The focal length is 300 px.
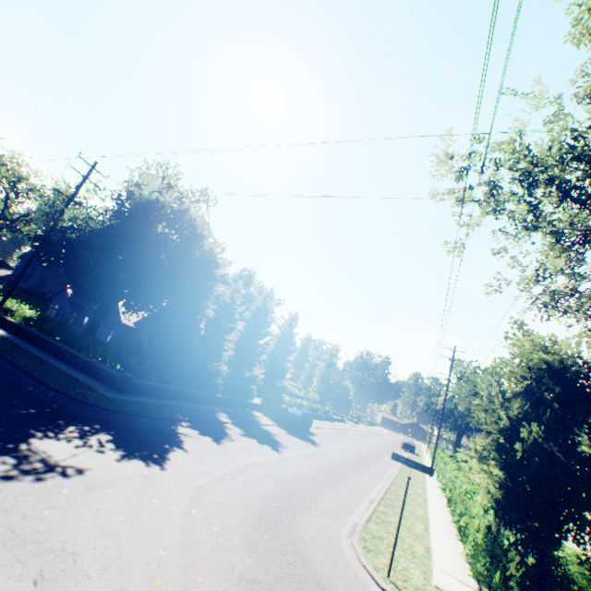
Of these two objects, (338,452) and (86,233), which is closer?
(86,233)

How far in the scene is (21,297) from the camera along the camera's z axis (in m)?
35.8

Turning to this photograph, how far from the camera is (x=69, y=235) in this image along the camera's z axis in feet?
60.1

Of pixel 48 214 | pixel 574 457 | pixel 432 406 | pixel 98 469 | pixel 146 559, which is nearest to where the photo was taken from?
pixel 146 559

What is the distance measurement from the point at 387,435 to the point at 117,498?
75.2 metres

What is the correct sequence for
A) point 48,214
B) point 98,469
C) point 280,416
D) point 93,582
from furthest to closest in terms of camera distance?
point 280,416 > point 48,214 > point 98,469 > point 93,582

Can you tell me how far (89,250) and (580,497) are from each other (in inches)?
866

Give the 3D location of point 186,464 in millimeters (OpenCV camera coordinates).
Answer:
(-3298, 5107, 8906)

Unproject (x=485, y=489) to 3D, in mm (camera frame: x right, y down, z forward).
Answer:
(3928, 4024, 6117)

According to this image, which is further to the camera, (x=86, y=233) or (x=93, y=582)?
(x=86, y=233)

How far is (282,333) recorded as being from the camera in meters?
32.4

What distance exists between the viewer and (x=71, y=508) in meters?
5.19

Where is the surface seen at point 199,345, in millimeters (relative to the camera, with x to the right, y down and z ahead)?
(-6450, 3364, 19750)

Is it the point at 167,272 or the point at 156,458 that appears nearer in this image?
the point at 156,458

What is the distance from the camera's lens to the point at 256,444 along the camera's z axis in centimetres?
1465

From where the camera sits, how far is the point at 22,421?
7789 mm

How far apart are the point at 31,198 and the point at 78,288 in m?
5.51

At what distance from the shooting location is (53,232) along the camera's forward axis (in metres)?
18.2

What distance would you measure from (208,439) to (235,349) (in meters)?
12.5

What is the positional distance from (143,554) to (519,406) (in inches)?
297

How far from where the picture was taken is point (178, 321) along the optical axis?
18.7 m

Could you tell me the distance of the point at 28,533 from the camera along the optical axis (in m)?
4.33

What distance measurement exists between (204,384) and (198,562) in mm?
17462
